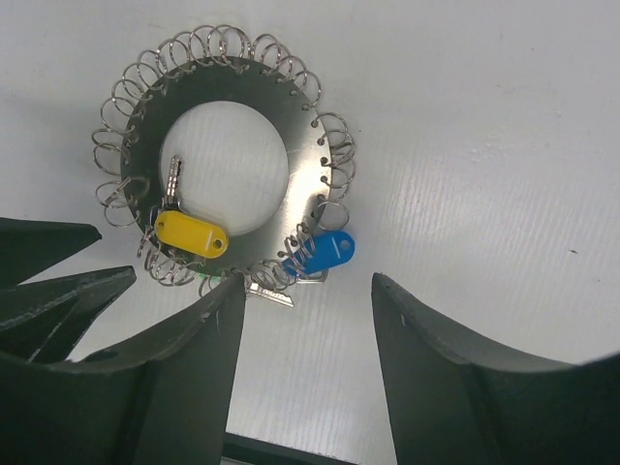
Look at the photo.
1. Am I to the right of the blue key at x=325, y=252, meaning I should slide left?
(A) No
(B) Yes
A
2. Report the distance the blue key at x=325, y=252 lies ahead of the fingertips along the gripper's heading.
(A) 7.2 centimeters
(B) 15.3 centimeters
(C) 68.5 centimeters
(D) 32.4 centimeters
A
